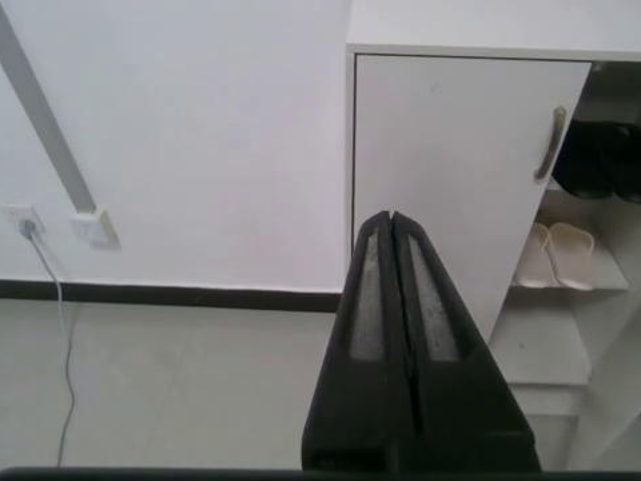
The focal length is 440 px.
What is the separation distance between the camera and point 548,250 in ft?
2.339

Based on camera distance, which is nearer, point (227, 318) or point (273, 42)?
point (273, 42)

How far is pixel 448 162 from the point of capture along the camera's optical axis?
0.466 m

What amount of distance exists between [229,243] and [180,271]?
0.492 feet

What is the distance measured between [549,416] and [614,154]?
0.546 metres

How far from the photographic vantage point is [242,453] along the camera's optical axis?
2.688ft

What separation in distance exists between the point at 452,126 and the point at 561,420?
71.3cm

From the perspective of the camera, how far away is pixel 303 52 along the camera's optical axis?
2.143 ft

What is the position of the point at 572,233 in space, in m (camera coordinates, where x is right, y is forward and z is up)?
(0.427, 0.713, 0.013)

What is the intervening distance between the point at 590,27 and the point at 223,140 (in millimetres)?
556

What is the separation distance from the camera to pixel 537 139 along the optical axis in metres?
0.442

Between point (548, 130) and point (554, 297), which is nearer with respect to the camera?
point (548, 130)

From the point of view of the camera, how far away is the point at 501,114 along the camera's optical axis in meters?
0.426

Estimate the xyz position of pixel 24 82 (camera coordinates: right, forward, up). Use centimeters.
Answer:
(-45.5, 71.6, 24.4)

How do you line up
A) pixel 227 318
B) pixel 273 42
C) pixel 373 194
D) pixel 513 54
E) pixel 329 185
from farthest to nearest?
pixel 227 318 → pixel 329 185 → pixel 273 42 → pixel 373 194 → pixel 513 54

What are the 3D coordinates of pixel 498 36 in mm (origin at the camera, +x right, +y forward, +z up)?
(166, 397, 189)

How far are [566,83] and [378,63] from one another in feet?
0.596

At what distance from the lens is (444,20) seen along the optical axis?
426 millimetres

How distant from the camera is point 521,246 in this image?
1.781 feet

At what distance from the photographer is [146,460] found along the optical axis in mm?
802

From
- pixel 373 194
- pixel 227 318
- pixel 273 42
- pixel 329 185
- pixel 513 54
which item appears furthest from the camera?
pixel 227 318

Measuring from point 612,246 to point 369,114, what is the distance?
0.552 metres

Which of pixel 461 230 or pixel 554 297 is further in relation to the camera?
pixel 554 297
